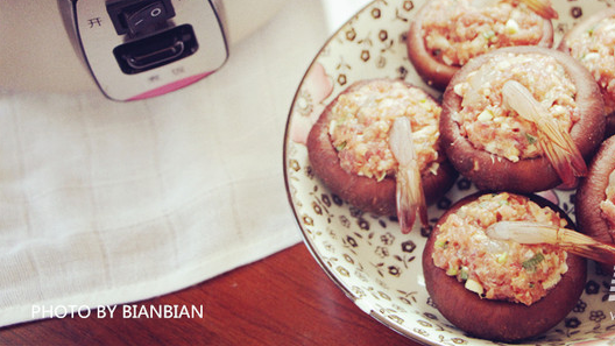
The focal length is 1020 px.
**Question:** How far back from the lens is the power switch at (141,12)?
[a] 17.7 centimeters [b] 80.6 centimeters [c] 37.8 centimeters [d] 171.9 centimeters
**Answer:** c

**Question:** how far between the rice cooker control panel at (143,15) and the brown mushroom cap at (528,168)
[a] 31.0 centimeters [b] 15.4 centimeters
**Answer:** b

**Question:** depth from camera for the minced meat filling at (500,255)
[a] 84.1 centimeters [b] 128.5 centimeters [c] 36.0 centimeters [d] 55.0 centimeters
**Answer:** c

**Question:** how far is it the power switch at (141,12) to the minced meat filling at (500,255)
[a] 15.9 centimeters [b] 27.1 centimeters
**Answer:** a

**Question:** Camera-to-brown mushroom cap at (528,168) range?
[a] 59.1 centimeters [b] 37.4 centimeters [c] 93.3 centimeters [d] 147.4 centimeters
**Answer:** b

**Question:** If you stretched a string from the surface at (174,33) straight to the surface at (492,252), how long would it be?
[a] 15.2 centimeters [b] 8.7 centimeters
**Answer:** a

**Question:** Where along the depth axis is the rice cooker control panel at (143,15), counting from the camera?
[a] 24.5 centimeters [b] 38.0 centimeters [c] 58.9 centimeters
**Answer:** b

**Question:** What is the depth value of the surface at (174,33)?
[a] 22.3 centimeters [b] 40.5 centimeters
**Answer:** b

